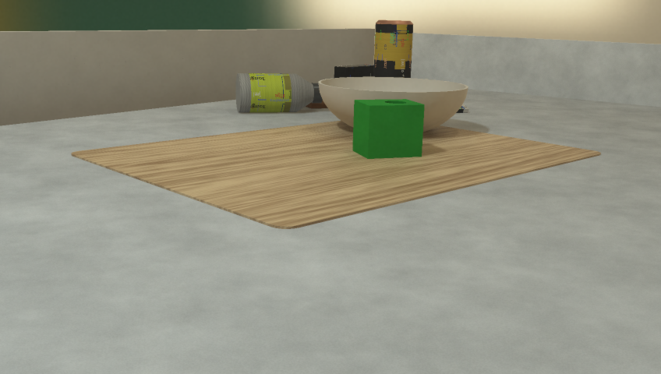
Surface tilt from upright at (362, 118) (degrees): 0
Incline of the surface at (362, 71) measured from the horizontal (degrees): 90
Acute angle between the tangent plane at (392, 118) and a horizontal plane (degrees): 90
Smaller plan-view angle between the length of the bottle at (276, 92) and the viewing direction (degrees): 76
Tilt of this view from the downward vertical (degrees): 76
